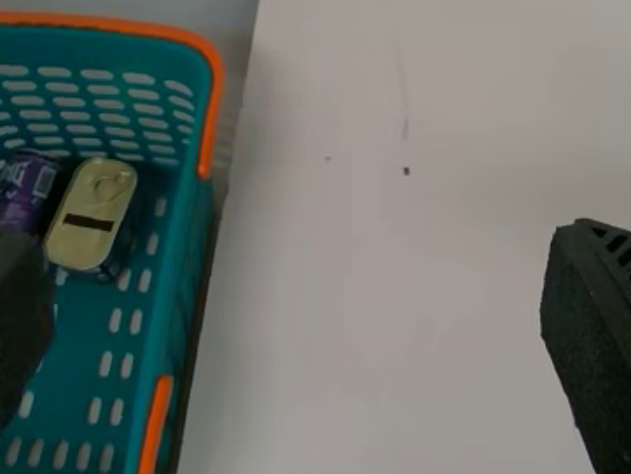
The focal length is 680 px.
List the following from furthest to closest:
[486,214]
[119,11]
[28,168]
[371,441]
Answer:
[119,11]
[28,168]
[486,214]
[371,441]

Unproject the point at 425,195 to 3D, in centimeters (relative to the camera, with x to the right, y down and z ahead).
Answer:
(8.0, -3.1, 48.9)

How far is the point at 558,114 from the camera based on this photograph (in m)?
0.513

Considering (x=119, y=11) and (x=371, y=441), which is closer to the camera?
(x=371, y=441)

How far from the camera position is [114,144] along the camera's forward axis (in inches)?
24.01

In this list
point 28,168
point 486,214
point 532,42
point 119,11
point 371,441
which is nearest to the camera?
point 371,441

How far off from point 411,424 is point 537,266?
138mm

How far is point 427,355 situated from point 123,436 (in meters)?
0.262

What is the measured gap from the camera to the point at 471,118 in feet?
1.683

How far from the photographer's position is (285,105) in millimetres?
519

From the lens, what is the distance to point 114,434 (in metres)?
0.557

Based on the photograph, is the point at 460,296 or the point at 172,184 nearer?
the point at 460,296

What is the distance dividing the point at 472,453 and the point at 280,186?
219 millimetres

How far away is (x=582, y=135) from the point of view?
19.91 inches

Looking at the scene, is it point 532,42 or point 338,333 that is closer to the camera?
point 338,333

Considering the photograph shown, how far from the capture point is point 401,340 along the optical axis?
17.72 inches

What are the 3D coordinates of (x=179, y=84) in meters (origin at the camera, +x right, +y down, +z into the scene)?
(-0.103, -0.116, 0.516)

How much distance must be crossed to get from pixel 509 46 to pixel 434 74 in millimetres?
70

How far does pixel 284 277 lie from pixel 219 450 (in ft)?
0.380

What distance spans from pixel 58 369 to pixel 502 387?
360 mm

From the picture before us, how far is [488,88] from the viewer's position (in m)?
0.523

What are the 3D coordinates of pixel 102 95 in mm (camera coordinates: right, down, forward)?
(-173, -116, 555)

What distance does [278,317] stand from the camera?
0.457m
